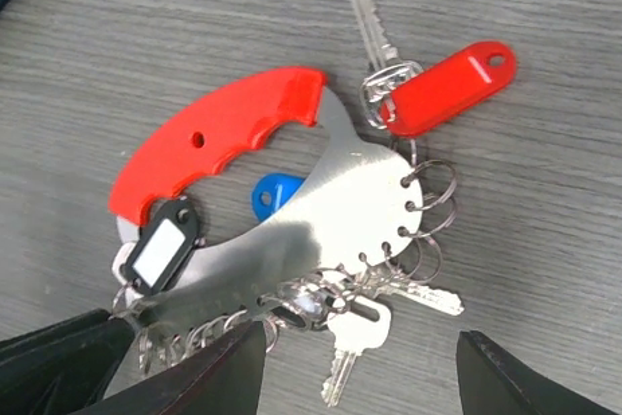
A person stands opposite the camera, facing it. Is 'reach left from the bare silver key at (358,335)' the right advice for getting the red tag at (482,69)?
yes
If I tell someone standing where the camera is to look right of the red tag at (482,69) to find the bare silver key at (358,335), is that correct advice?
no
